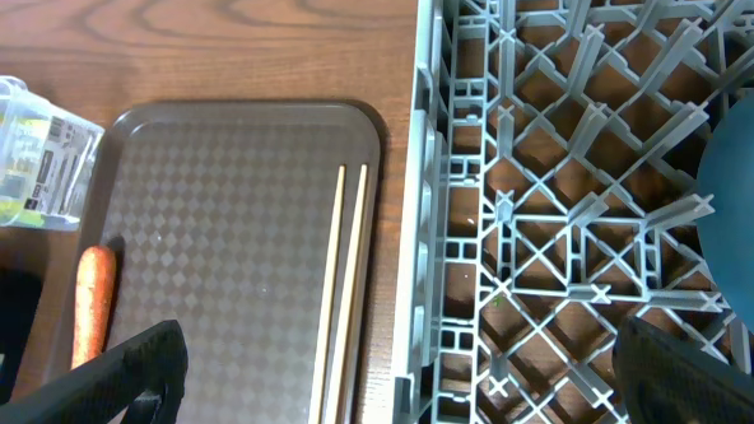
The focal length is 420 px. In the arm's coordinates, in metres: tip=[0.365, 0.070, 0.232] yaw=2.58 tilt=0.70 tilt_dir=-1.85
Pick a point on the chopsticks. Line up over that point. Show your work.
Chopsticks: pixel (344, 294)
Spot straight below the gripper: (471, 320)
Gap right in the image: about -0.104 m
Gap up in the image: about 0.017 m
Image right, in the arm's axes = (cos(yaw), sin(yaw)) = (cos(2.58), sin(2.58)) = (-0.846, 0.533)
Image up, in the arm's axes = (-sin(yaw), cos(yaw)) = (-0.533, -0.846)
Move = gap right * image right + gap up * image up = -0.104 * (-0.846, 0.533) + 0.017 * (-0.533, -0.846) = (0.079, -0.070) m
Target = tip + move = (0.365, 0.070) + (0.079, -0.070) = (0.444, 0.000) m
Distance to move = sqrt(0.079^2 + (-0.070)^2) = 0.106 m
Lined up already (within 0.02 m)? 0.106 >= 0.02, so no
